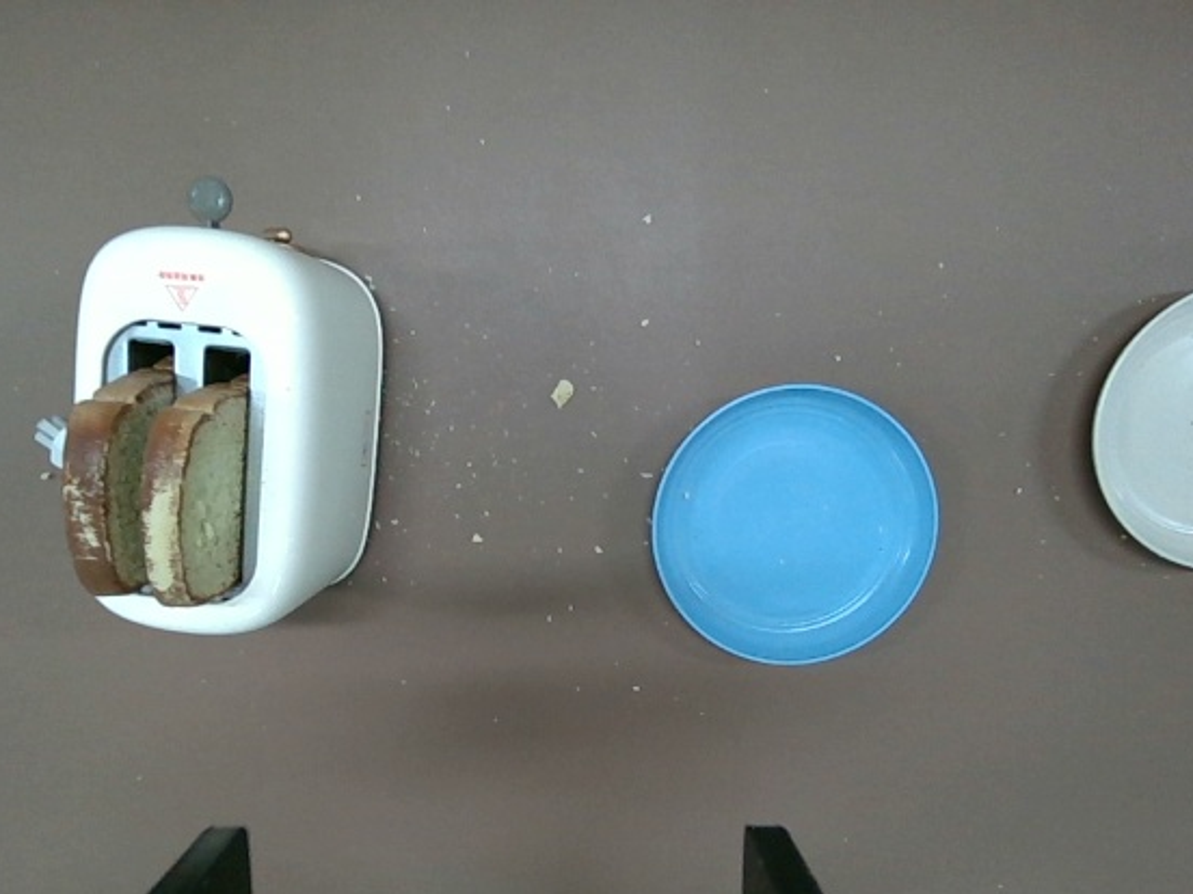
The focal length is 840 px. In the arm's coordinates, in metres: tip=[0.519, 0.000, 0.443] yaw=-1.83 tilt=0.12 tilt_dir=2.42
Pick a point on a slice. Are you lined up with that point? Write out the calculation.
Slice: pixel (195, 448)
Spot straight below the gripper: (572, 491)
Offset right in the picture ≈ -0.168 m
Offset up in the picture ≈ 0.056 m
Picture right, in the arm's axes = (cos(yaw), sin(yaw)) = (cos(-1.83), sin(-1.83)) = (-0.256, -0.967)
Picture up, in the arm's axes = (-sin(yaw), cos(yaw)) = (0.967, -0.256)
Move = offset right · picture right + offset up · picture up = -0.168 · (-0.256, -0.967) + 0.056 · (0.967, -0.256) = (0.097, 0.148) m
Target = tip + move = (0.519, 0.000) + (0.097, 0.148) = (0.616, 0.148) m
Length of the move = √(0.097² + 0.148²) = 0.177 m
Lined up (within 0.02 m)? 0.177 ≥ 0.02, so no
